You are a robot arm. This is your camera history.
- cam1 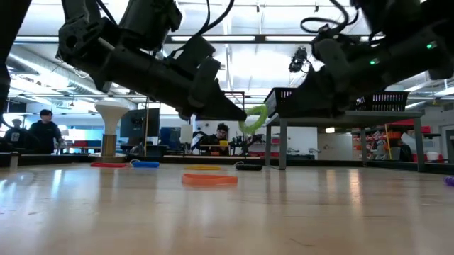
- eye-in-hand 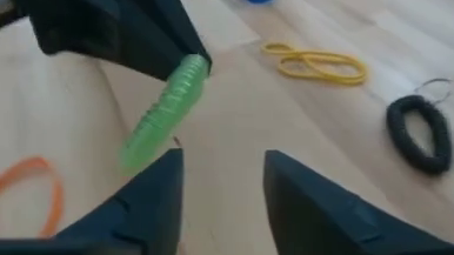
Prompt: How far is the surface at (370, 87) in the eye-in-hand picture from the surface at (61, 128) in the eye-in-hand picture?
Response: 8.7 in

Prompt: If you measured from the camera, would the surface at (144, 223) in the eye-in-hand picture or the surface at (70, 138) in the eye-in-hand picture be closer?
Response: The surface at (144, 223) in the eye-in-hand picture

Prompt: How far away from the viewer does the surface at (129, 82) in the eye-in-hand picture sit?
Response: 11.5 in

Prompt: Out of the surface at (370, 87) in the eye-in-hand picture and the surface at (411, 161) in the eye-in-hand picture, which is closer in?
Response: The surface at (411, 161) in the eye-in-hand picture

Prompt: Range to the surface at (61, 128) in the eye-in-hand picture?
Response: 10.2 in

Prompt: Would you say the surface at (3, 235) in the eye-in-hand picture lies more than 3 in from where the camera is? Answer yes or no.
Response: Yes

